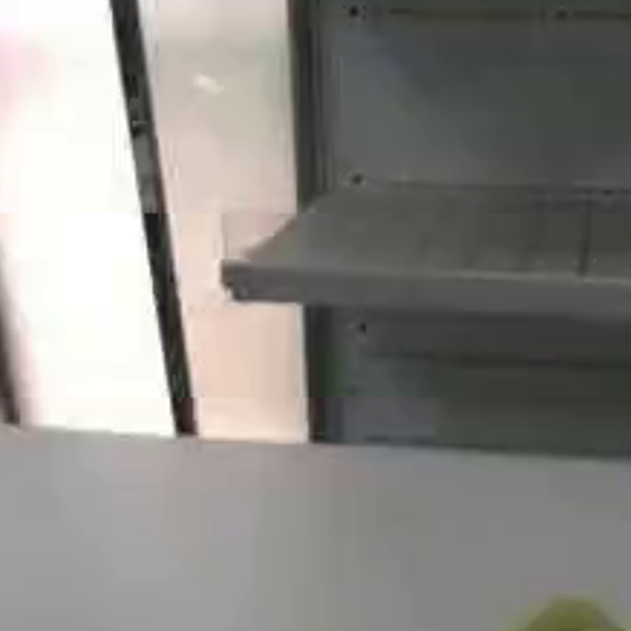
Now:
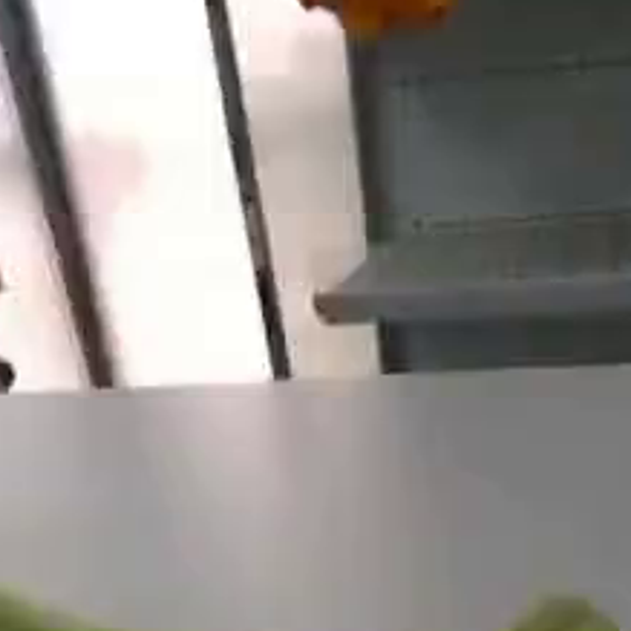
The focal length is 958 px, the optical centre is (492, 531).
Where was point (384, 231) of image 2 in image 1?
[318, 187]
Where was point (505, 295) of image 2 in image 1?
[452, 287]
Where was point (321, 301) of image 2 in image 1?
[231, 272]
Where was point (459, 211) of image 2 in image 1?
[406, 171]
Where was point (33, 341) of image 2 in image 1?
out of view
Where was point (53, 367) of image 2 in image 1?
out of view
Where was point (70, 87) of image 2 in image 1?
out of view
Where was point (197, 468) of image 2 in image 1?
out of view
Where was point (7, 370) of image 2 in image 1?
out of view
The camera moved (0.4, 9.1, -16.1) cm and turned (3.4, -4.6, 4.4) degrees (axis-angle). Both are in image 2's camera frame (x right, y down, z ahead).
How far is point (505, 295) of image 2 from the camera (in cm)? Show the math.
In image 1: (452, 287)
Lens distortion: small
Without the rotation = (452, 287) rotated by (-3.4, 4.6, -4.4) degrees = (513, 348)
Parallax in y = 348 - 295 = 53 px
Pixels from centre = 348 - 531 = -183 px
Depth = (focal length × move down - pixels from centre × move ahead) / parallax = (958 × 9.1 - (-183) × (-16.1)) / 53 = (8717.8 - 2946.3) / 53 = 5771.5 / 53 = 108.9 cm
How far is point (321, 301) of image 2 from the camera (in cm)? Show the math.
In image 1: (231, 272)
Lens distortion: small
Without the rotation = (231, 272) rotated by (-3.4, 4.6, -4.4) degrees = (299, 353)
Parallax in y = 353 - 301 = 52 px
Pixels from centre = 353 - 531 = -178 px
Depth = (focal length × move down - pixels from centre × move ahead) / parallax = (958 × 9.1 - (-178) × (-16.1)) / 52 = (8717.8 - 2865.8) / 52 = 5852 / 52 = 112.5 cm
